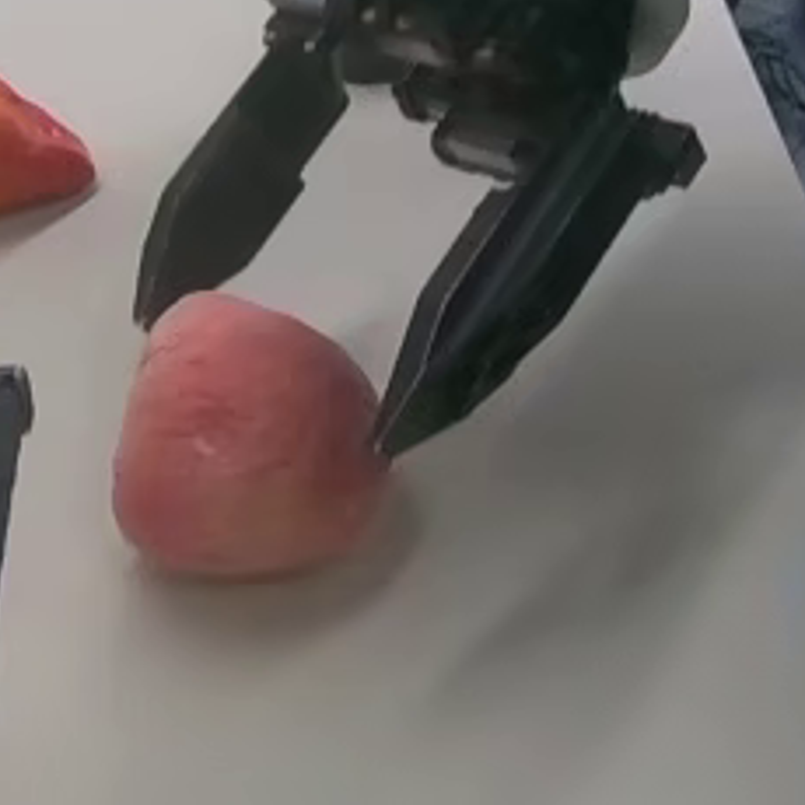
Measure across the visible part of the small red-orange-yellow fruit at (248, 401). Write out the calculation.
Actual size ~ 5.6 cm
Endpoints: (248, 306), (248, 575)
Size in pixels = 575 - 306 = 269 px
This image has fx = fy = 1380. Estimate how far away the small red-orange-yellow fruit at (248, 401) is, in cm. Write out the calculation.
Depth = focal length * actual size / size in pixels = 1380 * 5.6 / 269 = 28.7 cm
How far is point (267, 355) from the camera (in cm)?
28.3
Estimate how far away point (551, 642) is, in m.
0.29
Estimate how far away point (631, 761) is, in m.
0.27
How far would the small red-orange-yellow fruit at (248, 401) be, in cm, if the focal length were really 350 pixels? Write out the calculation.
Depth = focal length * actual size / size in pixels = 350 * 5.6 / 269 = 7.3 cm
